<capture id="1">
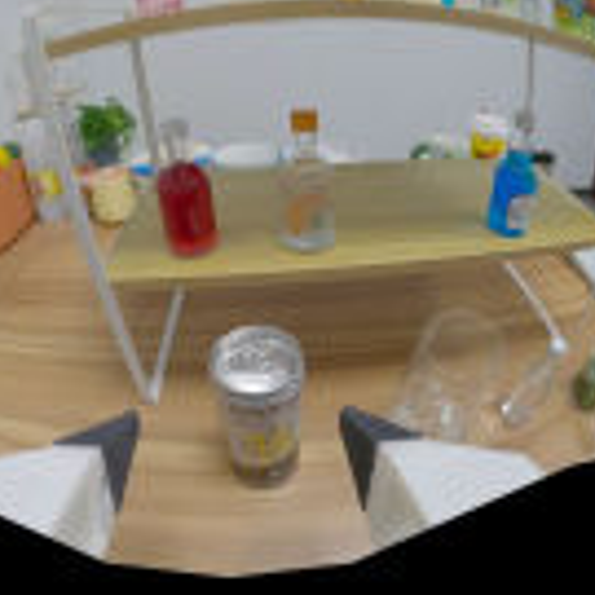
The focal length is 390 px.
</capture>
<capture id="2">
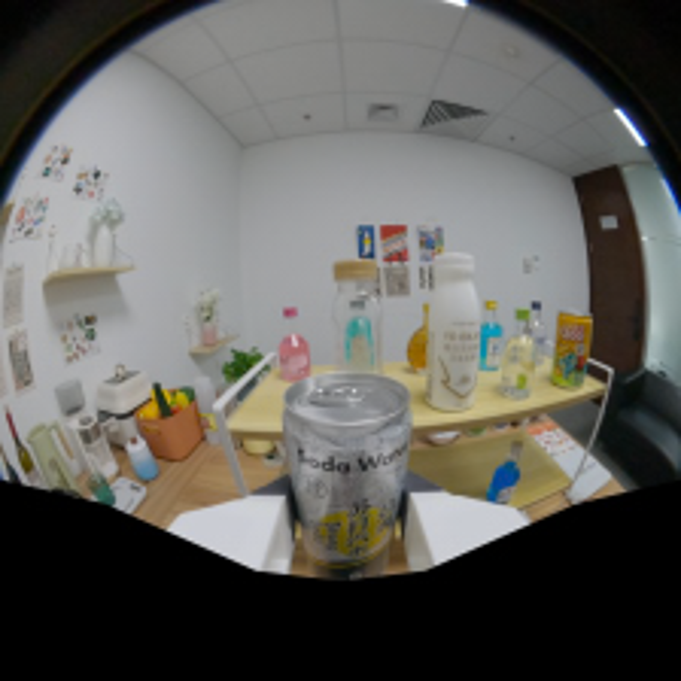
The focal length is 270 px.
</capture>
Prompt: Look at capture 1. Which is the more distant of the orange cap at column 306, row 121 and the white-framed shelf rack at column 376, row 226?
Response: The white-framed shelf rack

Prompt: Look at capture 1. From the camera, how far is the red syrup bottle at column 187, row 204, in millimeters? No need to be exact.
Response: 246mm

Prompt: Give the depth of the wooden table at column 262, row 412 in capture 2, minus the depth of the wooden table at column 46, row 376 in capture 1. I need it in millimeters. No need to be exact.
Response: -104mm

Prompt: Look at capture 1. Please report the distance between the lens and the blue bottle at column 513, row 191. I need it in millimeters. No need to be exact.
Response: 259mm

